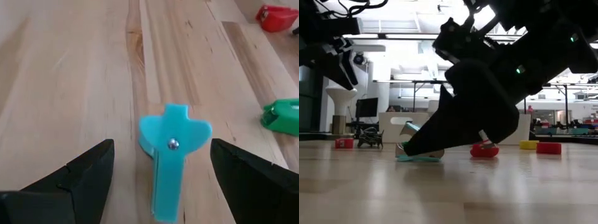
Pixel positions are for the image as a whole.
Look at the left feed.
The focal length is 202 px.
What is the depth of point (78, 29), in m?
0.183
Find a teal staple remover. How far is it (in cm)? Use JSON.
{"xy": [168, 155], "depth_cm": 9.1}
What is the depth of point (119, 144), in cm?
12.5
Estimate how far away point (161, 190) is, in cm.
9.1
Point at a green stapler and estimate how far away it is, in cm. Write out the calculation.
Position in the image: (295, 115)
Edge pixels: (295, 98), (295, 136)
Size in pixels = 136 - 98 = 38 px
Real size: about 2.7 cm
Depth = focal length * real size / size in pixels = 202 * 2.7 / 38 = 14.4 cm
